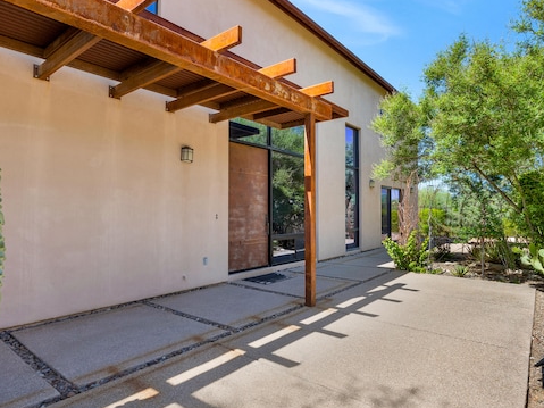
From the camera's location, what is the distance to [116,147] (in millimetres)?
4792

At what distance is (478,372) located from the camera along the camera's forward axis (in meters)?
2.69

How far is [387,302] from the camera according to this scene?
480 centimetres

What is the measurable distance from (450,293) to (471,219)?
335 cm

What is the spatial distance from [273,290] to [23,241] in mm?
3408

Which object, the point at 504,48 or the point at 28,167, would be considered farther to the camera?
the point at 504,48

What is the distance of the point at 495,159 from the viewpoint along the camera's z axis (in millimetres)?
5682

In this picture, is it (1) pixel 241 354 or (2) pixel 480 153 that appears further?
(2) pixel 480 153

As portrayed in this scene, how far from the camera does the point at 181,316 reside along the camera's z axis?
4.28 meters

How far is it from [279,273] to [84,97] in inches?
179

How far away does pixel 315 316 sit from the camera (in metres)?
4.22

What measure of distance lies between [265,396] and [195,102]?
398cm

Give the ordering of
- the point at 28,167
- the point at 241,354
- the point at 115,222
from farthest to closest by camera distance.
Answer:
the point at 115,222 → the point at 28,167 → the point at 241,354

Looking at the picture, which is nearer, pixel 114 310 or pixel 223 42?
pixel 223 42

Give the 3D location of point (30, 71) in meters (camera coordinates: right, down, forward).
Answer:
(-2.78, -1.53, 4.08)

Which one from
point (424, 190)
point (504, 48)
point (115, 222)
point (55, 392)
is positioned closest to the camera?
point (55, 392)

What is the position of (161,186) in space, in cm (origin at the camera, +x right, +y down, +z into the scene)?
(-168, -26, 530)

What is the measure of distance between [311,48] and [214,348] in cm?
774

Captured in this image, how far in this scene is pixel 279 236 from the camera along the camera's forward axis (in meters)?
7.32

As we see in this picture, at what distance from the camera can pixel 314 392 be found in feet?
8.00

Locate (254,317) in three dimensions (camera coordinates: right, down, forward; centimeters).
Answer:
(-20, 142, 420)

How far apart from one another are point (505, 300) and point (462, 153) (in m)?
2.65

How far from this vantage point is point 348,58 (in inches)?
387
